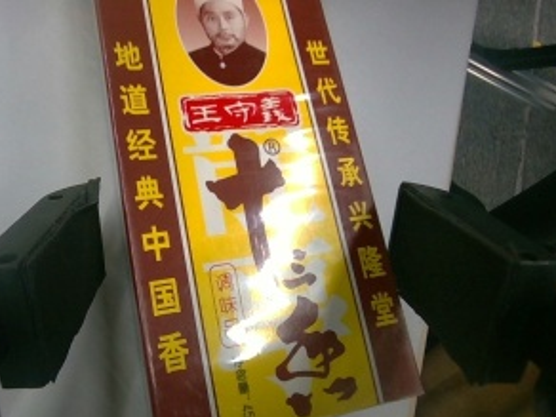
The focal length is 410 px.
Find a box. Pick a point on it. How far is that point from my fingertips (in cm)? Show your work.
Where the fingertips would meet: at (238, 210), depth ≈ 10.8 cm
Box: at (275, 337), depth ≈ 8.5 cm
Ahead = object depth − fingertip depth = 8.5 − 10.8 = -2.3 cm
Right of the fingertips ≈ 0.7 cm
Down from the fingertips ≈ 2.7 cm
Straight-line distance = √(ahead² + right² + down²) = √((-2.3)² + 0.7² + 2.7²) = 3.6 cm
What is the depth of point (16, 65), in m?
0.113
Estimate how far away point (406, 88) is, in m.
0.143
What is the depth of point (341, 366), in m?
0.087
